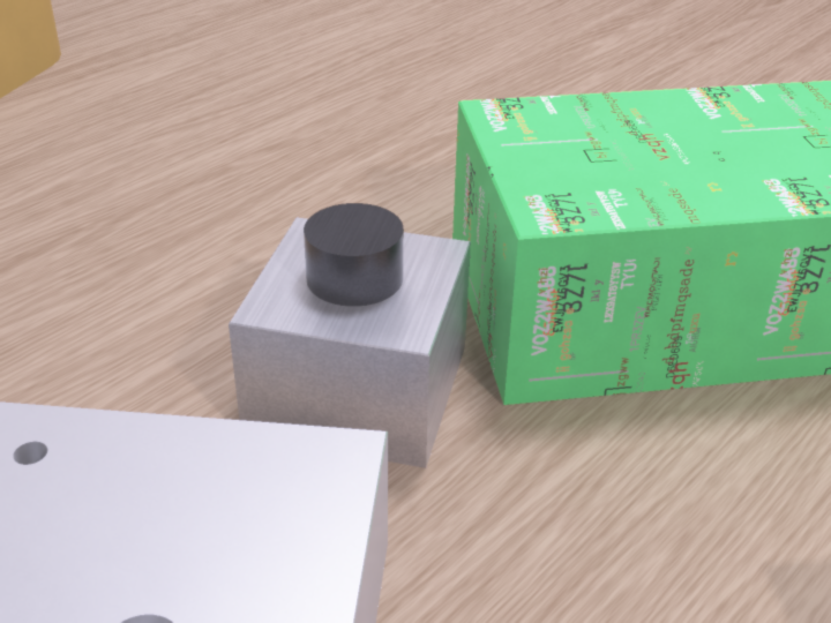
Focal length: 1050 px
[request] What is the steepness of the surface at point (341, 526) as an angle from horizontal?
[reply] 0°
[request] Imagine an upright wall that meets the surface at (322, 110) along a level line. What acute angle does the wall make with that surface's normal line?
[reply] 0°
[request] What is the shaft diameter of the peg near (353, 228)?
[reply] 3.3cm
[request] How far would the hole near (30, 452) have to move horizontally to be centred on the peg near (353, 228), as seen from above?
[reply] 12.2cm
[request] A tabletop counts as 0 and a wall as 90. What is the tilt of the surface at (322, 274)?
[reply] 90°
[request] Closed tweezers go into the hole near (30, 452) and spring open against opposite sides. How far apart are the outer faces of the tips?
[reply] 0.9cm
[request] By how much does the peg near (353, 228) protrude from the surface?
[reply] 2.0cm
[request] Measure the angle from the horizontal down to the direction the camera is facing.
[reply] 36°
